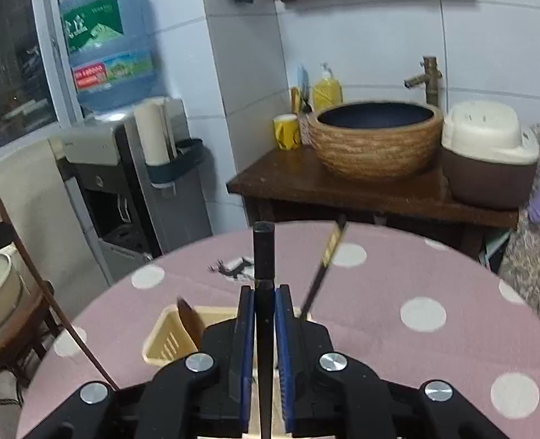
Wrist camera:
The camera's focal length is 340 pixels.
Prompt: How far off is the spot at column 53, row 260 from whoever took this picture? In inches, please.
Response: 39.7 in.

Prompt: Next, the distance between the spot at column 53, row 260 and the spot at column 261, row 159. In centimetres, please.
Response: 80.5 cm.

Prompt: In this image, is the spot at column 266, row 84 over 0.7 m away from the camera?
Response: Yep.

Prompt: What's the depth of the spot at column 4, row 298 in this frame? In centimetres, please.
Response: 55.1 cm.

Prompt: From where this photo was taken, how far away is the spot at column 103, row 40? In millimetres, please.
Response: 763 mm.

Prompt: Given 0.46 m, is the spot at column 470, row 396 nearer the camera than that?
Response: Yep.

